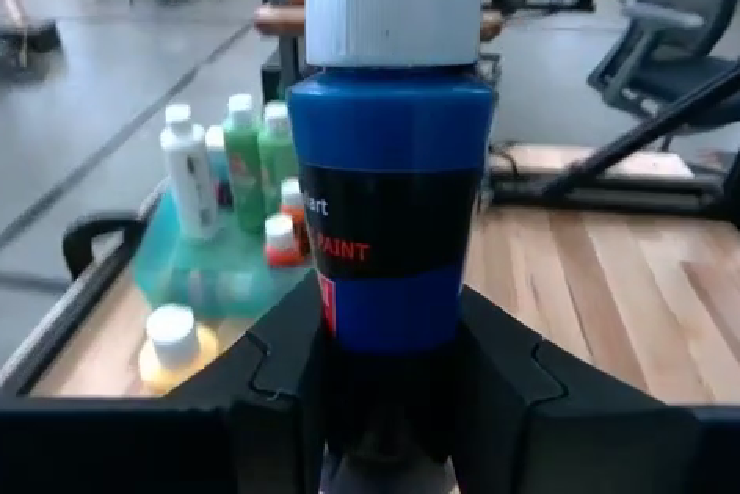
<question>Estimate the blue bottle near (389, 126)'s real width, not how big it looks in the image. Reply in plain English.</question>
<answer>Close to 2.5 centimetres.</answer>
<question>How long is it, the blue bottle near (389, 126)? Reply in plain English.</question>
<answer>4.2 centimetres end to end.</answer>
